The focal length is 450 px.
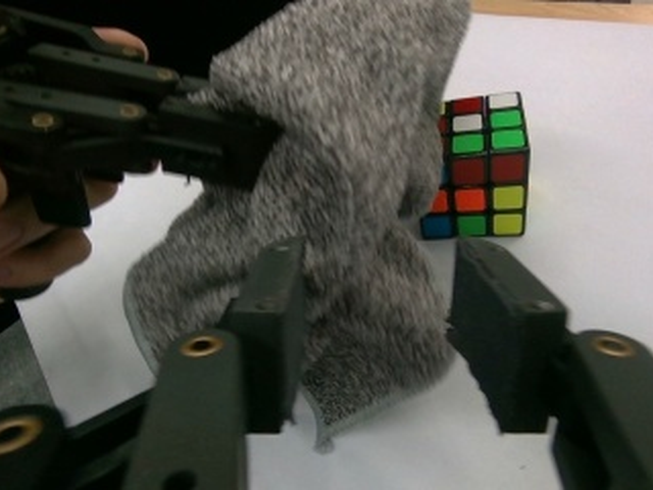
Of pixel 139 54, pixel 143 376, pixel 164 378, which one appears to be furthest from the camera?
pixel 143 376

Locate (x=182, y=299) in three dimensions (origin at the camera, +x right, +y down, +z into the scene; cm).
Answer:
(-5.3, 2.0, 16.7)

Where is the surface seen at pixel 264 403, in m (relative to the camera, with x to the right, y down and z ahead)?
(-0.010, 0.027, 0.075)

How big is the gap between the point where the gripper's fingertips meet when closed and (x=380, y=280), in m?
0.04

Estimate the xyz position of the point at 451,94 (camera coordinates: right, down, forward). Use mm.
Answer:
(105, -125, 364)

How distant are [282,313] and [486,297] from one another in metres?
0.04

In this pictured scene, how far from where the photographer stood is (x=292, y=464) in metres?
0.18

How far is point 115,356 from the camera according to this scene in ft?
0.85

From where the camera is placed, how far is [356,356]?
0.542ft

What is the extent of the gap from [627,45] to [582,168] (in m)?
0.17

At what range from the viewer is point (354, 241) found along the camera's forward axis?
14.2cm

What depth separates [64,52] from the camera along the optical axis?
6.28 inches

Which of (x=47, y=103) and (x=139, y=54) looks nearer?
(x=47, y=103)

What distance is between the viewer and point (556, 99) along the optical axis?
0.32 metres

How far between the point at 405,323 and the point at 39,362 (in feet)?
0.79

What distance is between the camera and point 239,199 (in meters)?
0.15

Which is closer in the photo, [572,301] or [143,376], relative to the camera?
[572,301]

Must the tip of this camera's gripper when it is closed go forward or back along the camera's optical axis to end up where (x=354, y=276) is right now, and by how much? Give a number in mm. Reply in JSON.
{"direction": "forward", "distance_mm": 36}

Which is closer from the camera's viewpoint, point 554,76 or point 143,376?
point 143,376

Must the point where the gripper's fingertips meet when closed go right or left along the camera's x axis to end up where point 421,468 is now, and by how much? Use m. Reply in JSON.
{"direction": "right", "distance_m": 0.024}

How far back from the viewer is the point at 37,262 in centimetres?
17.6

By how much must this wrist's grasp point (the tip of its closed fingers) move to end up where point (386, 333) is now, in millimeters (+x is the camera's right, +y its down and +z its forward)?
(8, 25, 44)

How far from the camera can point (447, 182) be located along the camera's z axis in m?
0.22

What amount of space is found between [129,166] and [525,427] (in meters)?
0.13

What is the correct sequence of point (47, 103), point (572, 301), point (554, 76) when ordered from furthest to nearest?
point (554, 76), point (572, 301), point (47, 103)

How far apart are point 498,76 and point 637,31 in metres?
0.12

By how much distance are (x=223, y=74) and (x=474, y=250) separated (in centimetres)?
9.6
